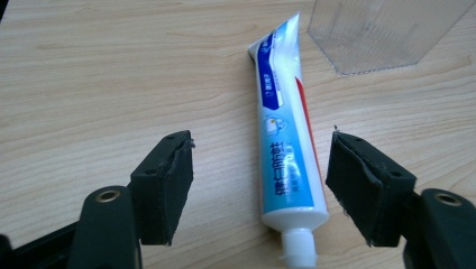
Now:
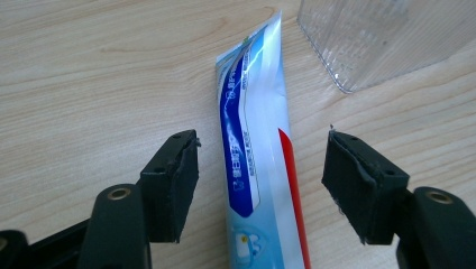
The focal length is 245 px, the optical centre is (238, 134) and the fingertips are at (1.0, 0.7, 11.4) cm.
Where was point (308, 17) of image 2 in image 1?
[314, 29]
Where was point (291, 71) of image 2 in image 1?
[302, 59]
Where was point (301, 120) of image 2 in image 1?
[309, 87]
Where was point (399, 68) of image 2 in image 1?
[379, 64]
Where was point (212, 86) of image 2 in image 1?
[246, 61]
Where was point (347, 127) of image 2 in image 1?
[342, 95]
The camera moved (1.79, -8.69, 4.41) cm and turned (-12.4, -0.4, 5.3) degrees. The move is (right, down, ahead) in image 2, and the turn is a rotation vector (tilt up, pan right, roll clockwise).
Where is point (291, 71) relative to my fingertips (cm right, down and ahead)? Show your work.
Same point in image 1: (302, 59)
Lens distortion: small
Without the rotation = (302, 59) rotated by (12.4, 0.4, -5.3) degrees = (300, -11)
Shift in y = -11 - 71 = -82 px
Pixels from centre = -11 - 134 = -145 px
Depth = (focal length × move down - pixels from centre × move ahead) / shift = (245 × (-8.69) - (-145) × 4.41) / (-82) = (-2129.05 - (-639.45)) / (-82) = -1489.6 / (-82) = 18.2 cm
Right of the camera = (x - centre x) × depth / focal length = (291 - 238) × 18.2 / 245 = 3.9 cm
Down from the camera = (y - centre y) × depth / focal length = (71 - 134) × 18.2 / 245 = -4.7 cm
From the fingertips = (right, down, depth) - fingertips = (3.9, -4.7, 18.2) - (1.0, 0.7, 11.4) = (2.9, -5.4, 6.8) cm
Is that point where the fingertips would close? no
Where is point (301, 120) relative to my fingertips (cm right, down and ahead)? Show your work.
Same point in image 1: (309, 87)
Lens distortion: small
Without the rotation = (309, 87) rotated by (12.4, 0.4, -5.3) degrees = (308, 21)
Shift in y = 21 - 120 = -99 px
Pixels from centre = 21 - 134 = -113 px
Depth = (focal length × move down - pixels from centre × move ahead) / shift = (245 × (-8.69) - (-113) × 4.41) / (-99) = (-2129.05 - (-498.33)) / (-99) = -1630.72 / (-99) = 16.5 cm
Right of the camera = (x - centre x) × depth / focal length = (301 - 238) × 16.5 / 245 = 4.2 cm
Down from the camera = (y - centre y) × depth / focal length = (120 - 134) × 16.5 / 245 = -0.9 cm
From the fingertips = (right, down, depth) - fingertips = (4.2, -0.9, 16.5) - (1.0, 0.7, 11.4) = (3.2, -1.6, 5.1) cm
Is that point where the fingertips would close? no
